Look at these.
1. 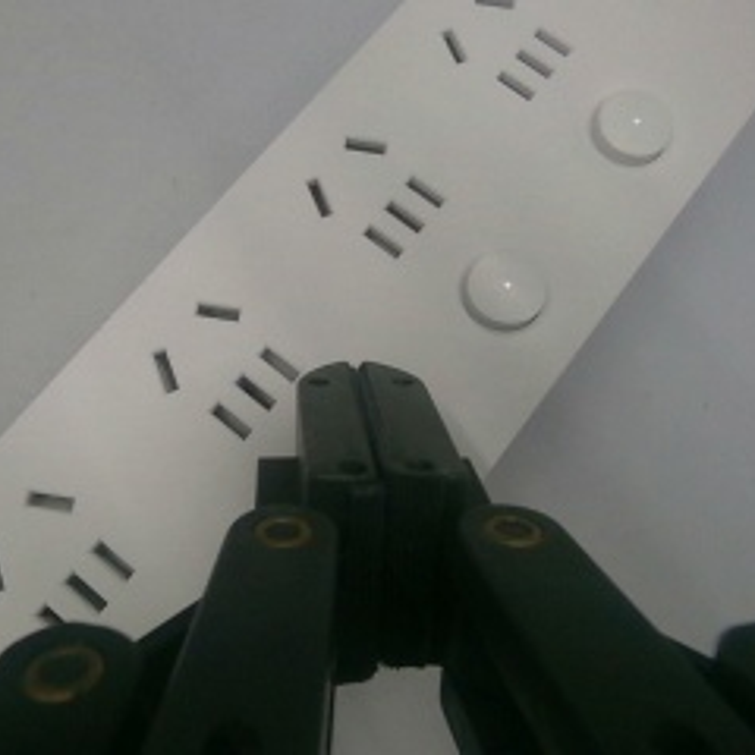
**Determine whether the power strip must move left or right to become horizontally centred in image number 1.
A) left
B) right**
B

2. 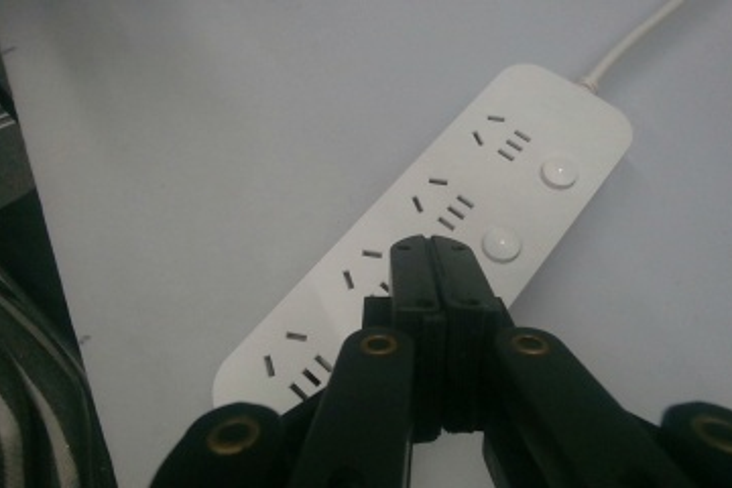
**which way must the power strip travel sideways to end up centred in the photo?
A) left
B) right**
A

